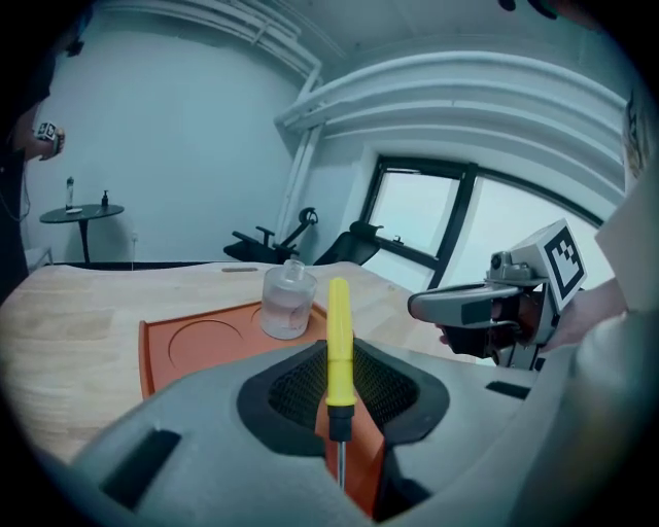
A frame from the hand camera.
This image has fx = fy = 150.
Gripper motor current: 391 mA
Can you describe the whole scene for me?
A gripper holds a yellow-handled screwdriver over a light wooden table, where a clear bottle stands on an orange tray. On the right, a hand holds another gripper device with a black-and-white square marker on it. Behind the table is a pale room with large windows, pipes along the upper walls, black chairs or similar furniture, and a small round table on the left.
So is the yellow-handled screwdriver located at column 338, row 340 further from the camera than 0.06 m, would you say? (Y/N)
Y
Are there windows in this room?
Yes, on the right side.
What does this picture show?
It shows a wide-angle view from a gripper holding a screwdriver at a wooden table with an orange tray and a clear bottle, in a room with pale walls.
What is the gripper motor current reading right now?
391 mA
